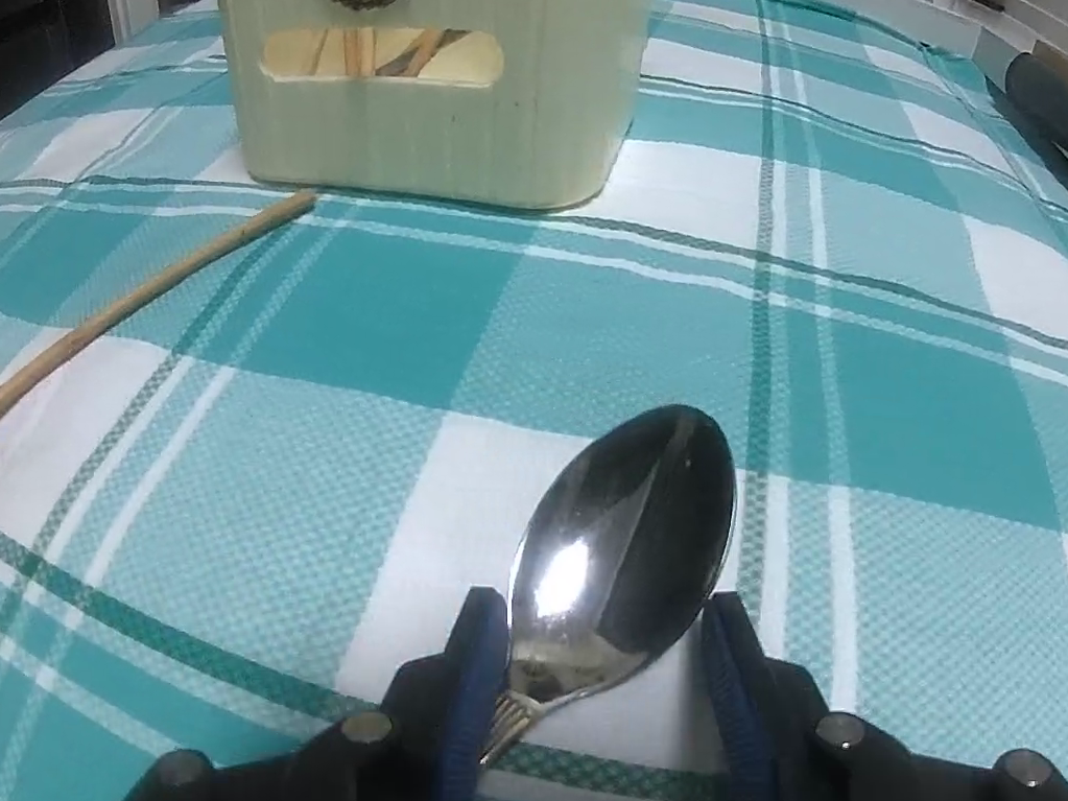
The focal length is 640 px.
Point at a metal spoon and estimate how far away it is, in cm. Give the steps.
Position in the image: (622, 538)
Edges: (516, 560), (694, 620)
Size in the image = sqrt((694 - 516)**2 + (620 - 560)**2) = 188 px
True size ~ 3.5 cm
Distance = focal length * true size / size in the image = 640 * 3.5 / 188 = 11.9 cm
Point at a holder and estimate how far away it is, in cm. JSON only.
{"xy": [425, 26], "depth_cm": 16.9}
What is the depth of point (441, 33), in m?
0.176
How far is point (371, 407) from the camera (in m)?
0.157
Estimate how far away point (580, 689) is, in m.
0.109
